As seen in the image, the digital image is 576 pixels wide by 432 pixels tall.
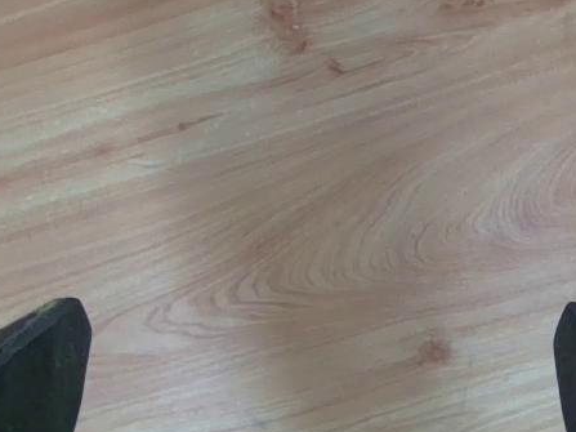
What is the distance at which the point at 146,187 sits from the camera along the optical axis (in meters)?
0.391

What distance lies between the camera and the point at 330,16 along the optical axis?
1.292 ft

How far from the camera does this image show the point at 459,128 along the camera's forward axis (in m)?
0.397

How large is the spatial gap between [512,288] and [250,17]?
0.179m

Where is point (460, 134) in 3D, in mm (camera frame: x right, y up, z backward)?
(83, 39, -397)

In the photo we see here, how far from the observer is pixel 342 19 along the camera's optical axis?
1.293 ft

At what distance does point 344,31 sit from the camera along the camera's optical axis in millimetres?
394

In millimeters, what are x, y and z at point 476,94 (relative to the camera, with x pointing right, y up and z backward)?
(90, 58, -397)

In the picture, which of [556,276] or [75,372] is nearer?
[75,372]

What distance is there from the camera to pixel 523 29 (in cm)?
39.8

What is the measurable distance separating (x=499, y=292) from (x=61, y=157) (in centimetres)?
21.5

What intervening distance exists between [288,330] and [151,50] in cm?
14.5

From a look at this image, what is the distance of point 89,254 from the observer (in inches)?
15.35

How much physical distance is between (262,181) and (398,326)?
0.094 metres

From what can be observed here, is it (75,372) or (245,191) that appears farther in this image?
(245,191)

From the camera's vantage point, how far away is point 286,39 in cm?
39.3

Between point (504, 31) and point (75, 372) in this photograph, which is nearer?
point (75, 372)

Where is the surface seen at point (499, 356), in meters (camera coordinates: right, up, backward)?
(0.102, -0.068, -0.398)

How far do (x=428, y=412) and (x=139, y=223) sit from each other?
0.534ft

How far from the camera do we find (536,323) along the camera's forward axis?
1.309ft

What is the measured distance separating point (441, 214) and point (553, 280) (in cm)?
6.4
